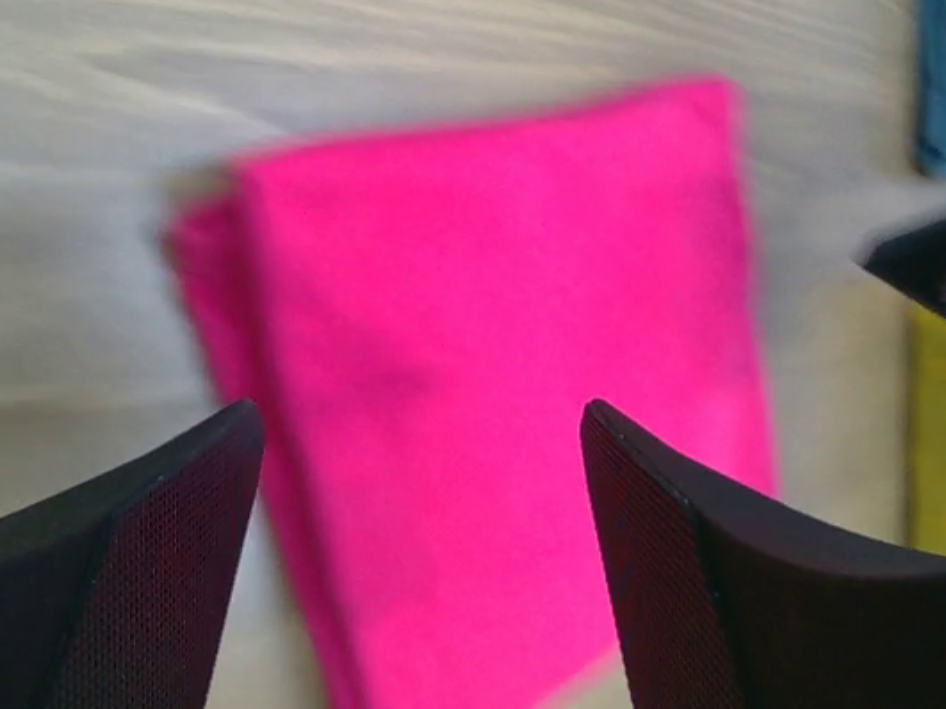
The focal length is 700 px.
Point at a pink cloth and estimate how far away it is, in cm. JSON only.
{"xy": [424, 300], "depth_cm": 25.1}
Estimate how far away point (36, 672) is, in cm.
6.4
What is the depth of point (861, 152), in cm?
49.7
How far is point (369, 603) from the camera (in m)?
0.236
